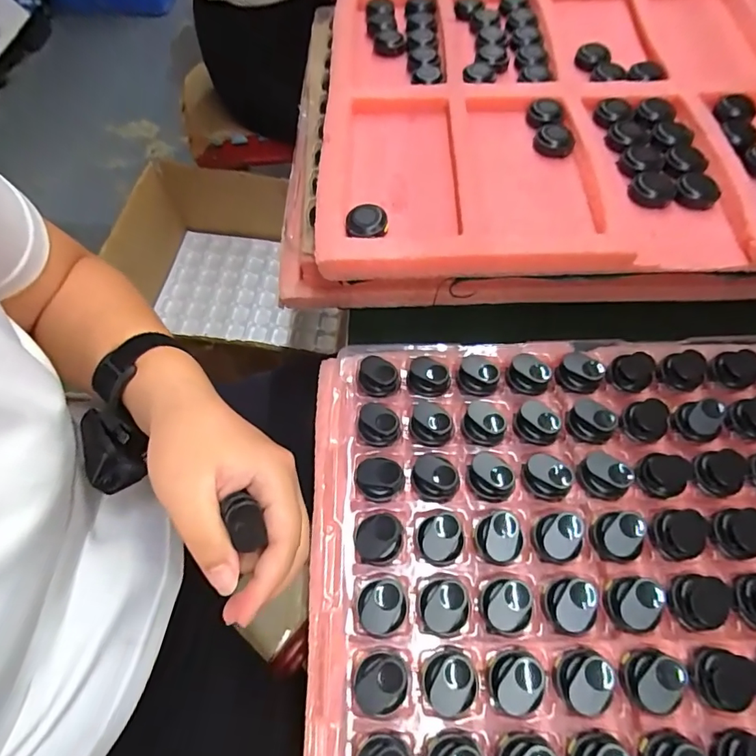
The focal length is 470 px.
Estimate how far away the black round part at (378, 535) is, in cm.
28.0
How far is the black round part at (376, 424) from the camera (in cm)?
31.6
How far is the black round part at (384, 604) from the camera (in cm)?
26.3
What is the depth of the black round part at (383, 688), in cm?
24.6
